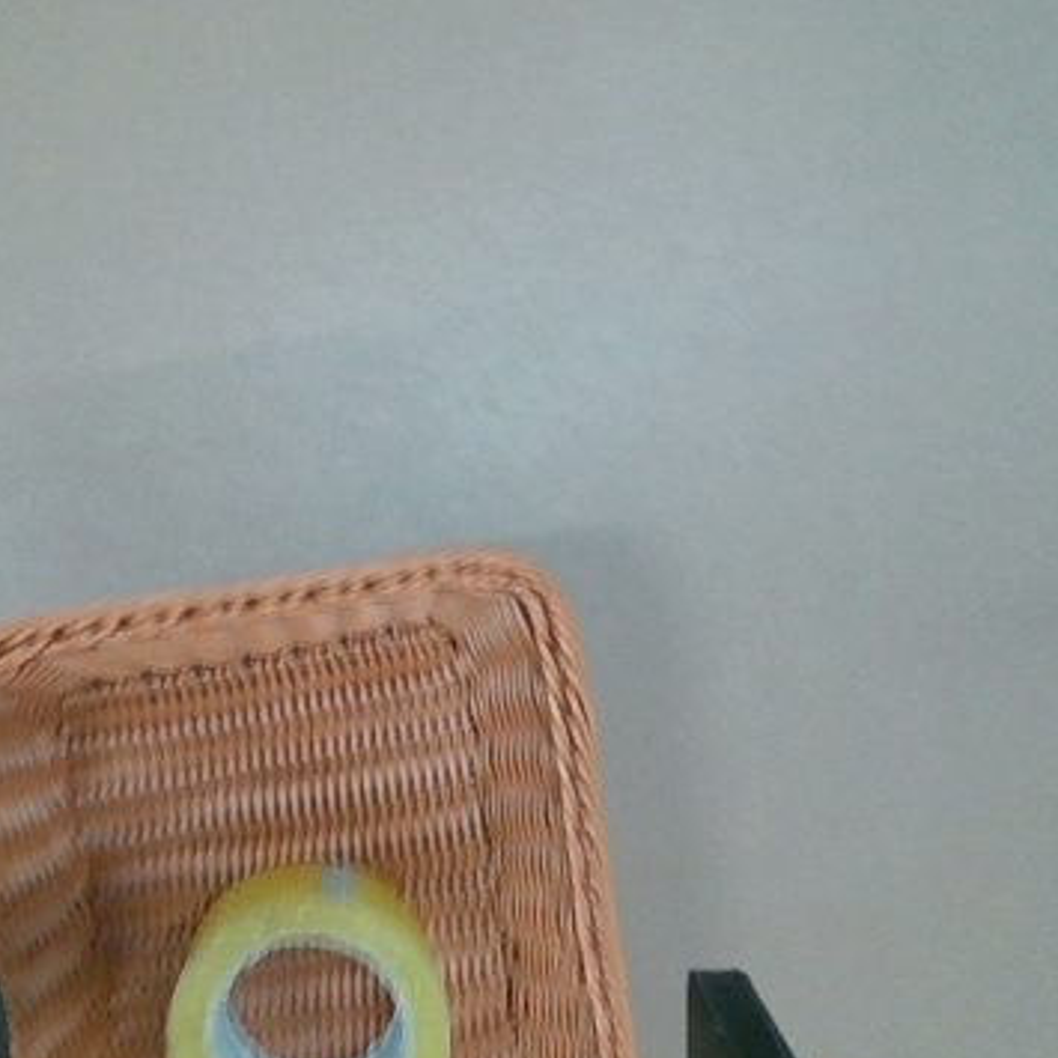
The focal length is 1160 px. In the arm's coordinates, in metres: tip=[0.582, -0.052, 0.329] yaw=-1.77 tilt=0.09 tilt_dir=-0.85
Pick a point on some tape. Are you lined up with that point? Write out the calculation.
Tape: pixel (314, 1011)
Spot straight below the gripper: (350, 686)
Error right in the picture: about -0.017 m
Error up in the picture: about -0.138 m
Picture right, in the arm's axes = (cos(yaw), sin(yaw)) = (cos(-1.77), sin(-1.77)) = (-0.198, -0.980)
Picture up, in the arm's axes = (-sin(yaw), cos(yaw)) = (0.980, -0.198)
Move = error right * picture right + error up * picture up = -0.017 * (-0.198, -0.980) + (-0.138) * (0.980, -0.198) = (-0.132, 0.044) m
New position = tip + move = (0.582, -0.052) + (-0.132, 0.044) = (0.450, -0.008) m
Length of the move = sqrt((-0.132)^2 + 0.044^2) = 0.139 m
Lined up (within 0.02 m)? 0.139 >= 0.02, so no
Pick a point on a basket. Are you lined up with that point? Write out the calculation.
Basket: pixel (4, 794)
Spot straight below the gripper: (350, 686)
Error right in the picture: about -0.133 m
Error up in the picture: about -0.036 m
Picture right, in the arm's axes = (cos(yaw), sin(yaw)) = (cos(-1.77), sin(-1.77)) = (-0.198, -0.980)
Picture up, in the arm's axes = (-sin(yaw), cos(yaw)) = (0.980, -0.198)
Move = error right * picture right + error up * picture up = -0.133 * (-0.198, -0.980) + (-0.036) * (0.980, -0.198) = (-0.009, 0.137) m
New position = tip + move = (0.582, -0.052) + (-0.009, 0.137) = (0.573, 0.085) m
Length of the move = sqrt((-0.009)^2 + 0.137^2) = 0.137 m
Lined up (within 0.02 m)? 0.137 >= 0.02, so no
